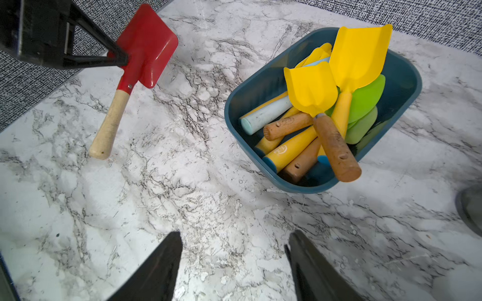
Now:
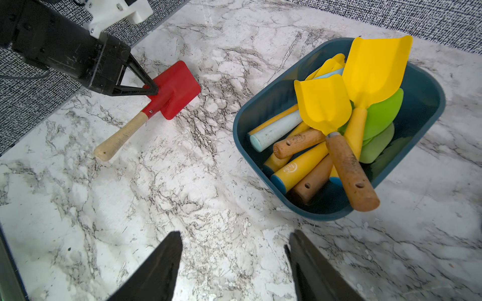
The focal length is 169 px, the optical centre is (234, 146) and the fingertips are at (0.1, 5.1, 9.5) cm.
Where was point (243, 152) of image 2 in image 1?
[235, 135]
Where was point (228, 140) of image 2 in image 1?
[220, 127]
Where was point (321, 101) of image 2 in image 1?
[309, 87]
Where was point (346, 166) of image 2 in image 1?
[331, 142]
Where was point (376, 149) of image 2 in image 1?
[361, 131]
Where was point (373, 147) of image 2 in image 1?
[358, 129]
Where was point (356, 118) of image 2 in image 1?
[342, 101]
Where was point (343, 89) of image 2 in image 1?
[330, 75]
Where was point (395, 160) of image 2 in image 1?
[376, 138]
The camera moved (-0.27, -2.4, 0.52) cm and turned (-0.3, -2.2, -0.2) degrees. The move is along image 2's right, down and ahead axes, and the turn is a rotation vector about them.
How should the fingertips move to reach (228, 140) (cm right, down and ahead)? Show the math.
In image 1: (220, 127)
Lens distortion: small
Without the rotation = (220, 127) rotated by (0.3, 2.2, 0.2) degrees = (227, 126)
Parallax in y = 126 - 140 = -14 px
Pixels from centre = 126 - 146 = -20 px
Depth = (focal length * move down - pixels from centre * move ahead) / parallax = (169 * (-2.4) - (-20) * 0.52) / (-14) = (-405.6 - (-10.4)) / (-14) = -395.2 / (-14) = 28.2 cm
Right of the camera ~ -1.1 cm
Down from the camera ~ -0.8 cm
From the fingertips = (right, down, depth) - fingertips = (-1.1, -0.8, 28.2) - (0.1, 5.1, 9.5) = (-1.2, -5.9, 18.7) cm
Between the fingers? no
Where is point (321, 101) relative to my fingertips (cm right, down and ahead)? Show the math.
In image 1: (309, 87)
Lens distortion: small
Without the rotation = (309, 87) rotated by (0.3, 2.2, 0.2) degrees = (317, 85)
Parallax in y = 85 - 101 = -16 px
Pixels from centre = 85 - 146 = -61 px
Depth = (focal length * move down - pixels from centre * move ahead) / parallax = (169 * (-2.4) - (-61) * 0.52) / (-16) = (-405.6 - (-31.72)) / (-16) = -373.88 / (-16) = 23.4 cm
Right of the camera ~ 12.1 cm
Down from the camera ~ -5.7 cm
From the fingertips = (right, down, depth) - fingertips = (12.1, -5.7, 23.4) - (0.1, 5.1, 9.5) = (12.0, -10.8, 13.9) cm
Between the fingers? no
